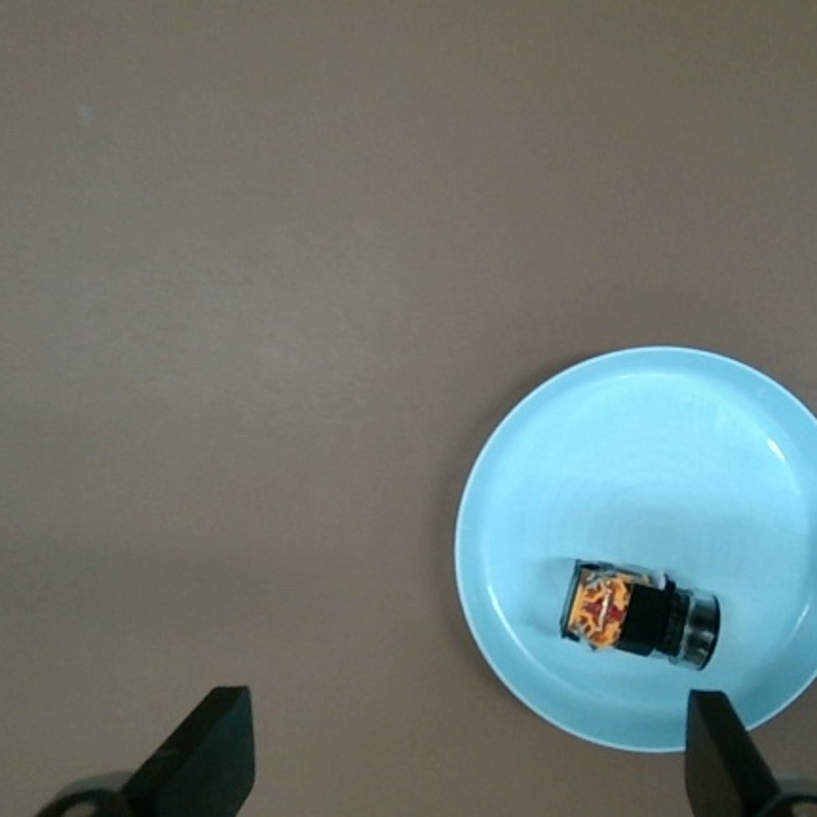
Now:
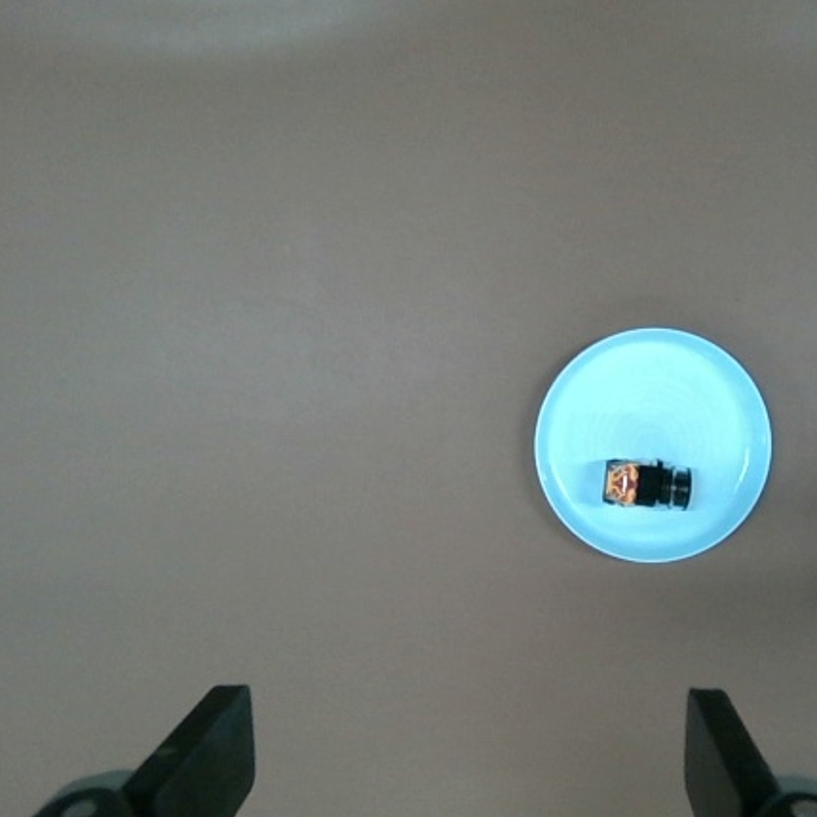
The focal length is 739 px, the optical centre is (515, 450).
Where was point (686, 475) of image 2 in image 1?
[712, 612]
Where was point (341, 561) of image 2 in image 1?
[96, 664]
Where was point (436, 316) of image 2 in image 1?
[325, 271]
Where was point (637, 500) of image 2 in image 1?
[621, 642]
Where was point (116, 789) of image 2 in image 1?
on the gripper
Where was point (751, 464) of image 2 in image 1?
out of view
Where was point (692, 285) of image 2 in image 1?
[762, 290]
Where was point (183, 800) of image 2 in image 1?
on the gripper
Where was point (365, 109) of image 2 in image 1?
out of view
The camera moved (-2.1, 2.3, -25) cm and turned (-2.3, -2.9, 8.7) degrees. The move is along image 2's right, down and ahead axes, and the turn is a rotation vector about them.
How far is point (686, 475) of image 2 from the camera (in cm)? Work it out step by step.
Match in image 1: (712, 612)
Lens distortion: small
With the camera's turn undone = (712, 612) rotated by (2.3, 2.9, -8.7) degrees = (771, 549)
Shift in x = 771 - 686 = 85 px
Pixels from centre = 771 - 515 = 256 px
Depth = (focal length · move right - pixels from centre · move ahead) / shift = (739 · (-2.1) - 256 · (-25)) / 85 = (-1551.9 - (-6400)) / 85 = 4848.1 / 85 = 57.0 cm
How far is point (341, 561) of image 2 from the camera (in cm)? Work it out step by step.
Match in image 1: (96, 664)
Lens distortion: small
With the camera's turn undone = (96, 664) rotated by (2.3, 2.9, -8.7) degrees = (182, 683)
Shift in x = 182 - 341 = -159 px
Pixels from centre = 182 - 515 = -333 px
Depth = (focal length · move right - pixels from centre · move ahead) / shift = (739 · (-2.1) - (-333) · (-25)) / (-159) = (-1551.9 - 8325) / (-159) = -9876.9 / (-159) = 62.1 cm
